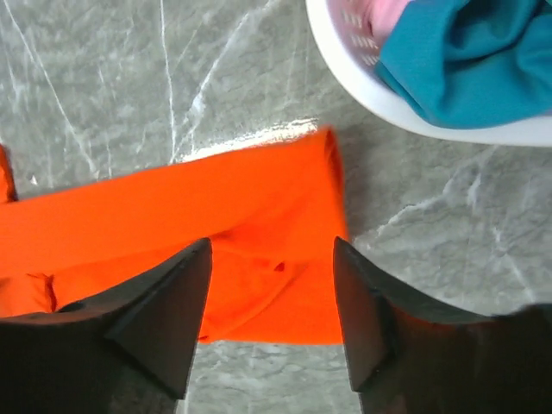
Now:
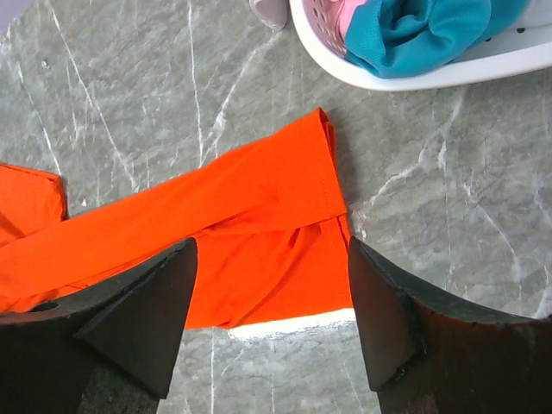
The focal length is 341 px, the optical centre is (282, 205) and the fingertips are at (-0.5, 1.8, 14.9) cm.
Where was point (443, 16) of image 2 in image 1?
[543, 47]
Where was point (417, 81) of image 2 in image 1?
[478, 133]
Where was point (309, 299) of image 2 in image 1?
[296, 328]
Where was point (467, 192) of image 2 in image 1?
[496, 238]
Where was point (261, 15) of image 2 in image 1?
out of view
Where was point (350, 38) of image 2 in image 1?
[392, 50]
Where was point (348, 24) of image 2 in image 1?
[390, 26]
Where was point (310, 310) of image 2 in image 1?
[296, 339]
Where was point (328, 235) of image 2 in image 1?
[323, 264]
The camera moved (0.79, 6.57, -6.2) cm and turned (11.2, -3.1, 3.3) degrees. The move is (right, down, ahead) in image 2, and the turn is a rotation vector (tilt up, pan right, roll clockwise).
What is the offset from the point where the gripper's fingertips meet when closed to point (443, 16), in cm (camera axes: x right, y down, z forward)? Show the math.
Same point in image 1: (543, 47)
Lens distortion: small
With the camera's turn undone = (543, 47) rotated by (-11.2, 3.1, -3.3) degrees = (545, 103)
Parallax in x = 545 - 443 = 102 px
Pixels from centre = 545 - 282 = 263 px
Depth = (focal length * move right - pixels from centre * move ahead) / parallax = (341 * 0.79 - 263 * (-6.2)) / 102 = (269.39 - (-1630.6)) / 102 = 1899.99 / 102 = 18.6 cm
Right of the camera: about 8.9 cm
Down from the camera: about -10.5 cm
Offset = (right, down, depth) - fingertips = (8.9, -10.5, 18.6) - (-0.5, 1.8, 14.9) = (9.4, -12.3, 3.7) cm
Would closing now pinch that exact spot? no
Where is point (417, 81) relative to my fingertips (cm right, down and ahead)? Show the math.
Same point in image 1: (478, 133)
Lens distortion: small
With the camera's turn undone = (478, 133) rotated by (-11.2, 3.1, -3.3) degrees = (495, 188)
Parallax in y = 188 - 81 = 107 px
Pixels from centre = 188 - 205 = -17 px
Depth = (focal length * move down - pixels from centre * move ahead) / parallax = (341 * 6.57 - (-17) * (-6.2)) / 107 = (2240.37 - 105.4) / 107 = 2134.97 / 107 = 20.0 cm
Right of the camera = (x - centre x) * depth / focal length = (417 - 282) * 20.0 / 341 = 7.9 cm
Down from the camera = (y - centre y) * depth / focal length = (81 - 205) * 20.0 / 341 = -7.3 cm
Offset = (right, down, depth) - fingertips = (7.9, -7.3, 20.0) - (-0.5, 1.8, 14.9) = (8.4, -9.1, 5.1) cm
Would closing now pinch that exact spot? no
